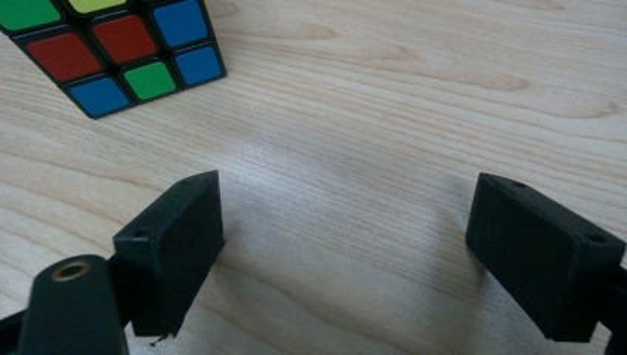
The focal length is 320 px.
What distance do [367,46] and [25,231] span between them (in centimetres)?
14.4

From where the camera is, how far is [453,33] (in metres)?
0.145

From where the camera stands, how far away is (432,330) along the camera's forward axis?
88mm

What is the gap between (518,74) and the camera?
0.133 meters

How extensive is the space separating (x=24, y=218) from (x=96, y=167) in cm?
2.6

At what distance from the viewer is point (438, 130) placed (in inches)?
4.72

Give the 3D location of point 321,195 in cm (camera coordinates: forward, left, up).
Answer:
(10.8, -0.3, -0.6)

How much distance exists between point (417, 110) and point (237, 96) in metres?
0.071

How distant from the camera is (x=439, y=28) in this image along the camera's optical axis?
0.481 feet

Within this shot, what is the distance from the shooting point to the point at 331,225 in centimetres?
10.3

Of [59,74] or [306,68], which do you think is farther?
[306,68]

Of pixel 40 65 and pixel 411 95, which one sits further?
pixel 411 95

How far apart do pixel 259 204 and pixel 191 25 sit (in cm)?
6.5

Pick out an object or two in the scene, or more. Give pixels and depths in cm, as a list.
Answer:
- cube (111, 51): 10.4 cm

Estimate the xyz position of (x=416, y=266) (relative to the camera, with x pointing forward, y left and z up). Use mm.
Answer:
(96, -31, -27)

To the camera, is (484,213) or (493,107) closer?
(484,213)

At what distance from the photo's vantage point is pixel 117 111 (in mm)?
124

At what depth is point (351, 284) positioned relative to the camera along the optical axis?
0.094 metres
